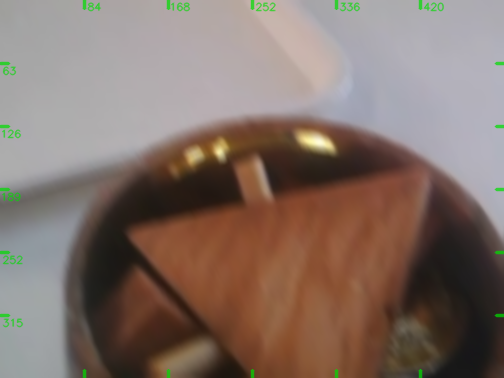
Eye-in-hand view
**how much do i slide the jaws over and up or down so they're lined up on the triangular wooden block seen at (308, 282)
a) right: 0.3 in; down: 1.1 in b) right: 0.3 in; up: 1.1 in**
b)

